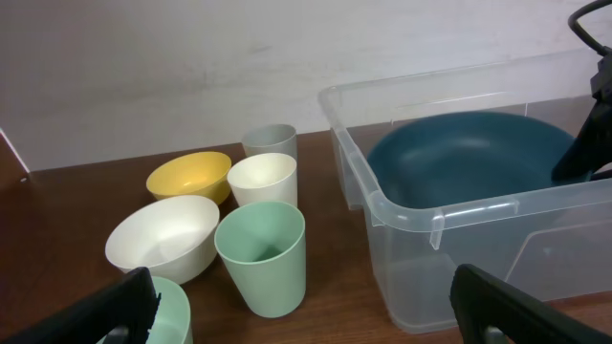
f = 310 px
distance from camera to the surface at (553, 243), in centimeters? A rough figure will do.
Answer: 20 centimeters.
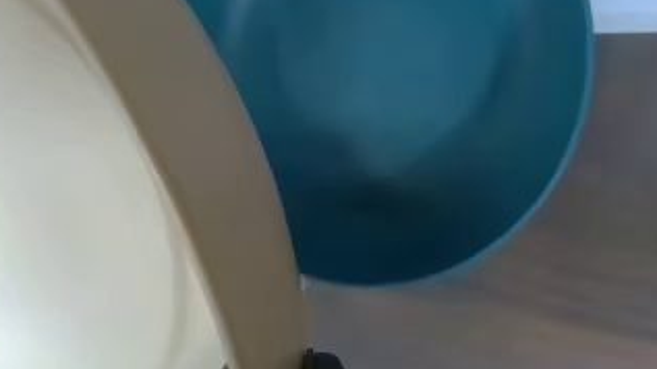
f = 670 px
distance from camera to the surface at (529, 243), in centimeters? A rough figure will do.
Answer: 33 centimeters.
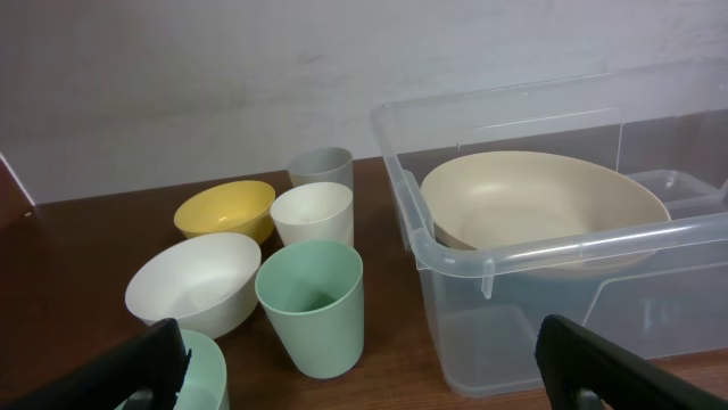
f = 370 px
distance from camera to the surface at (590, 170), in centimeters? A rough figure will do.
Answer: 37 centimeters.
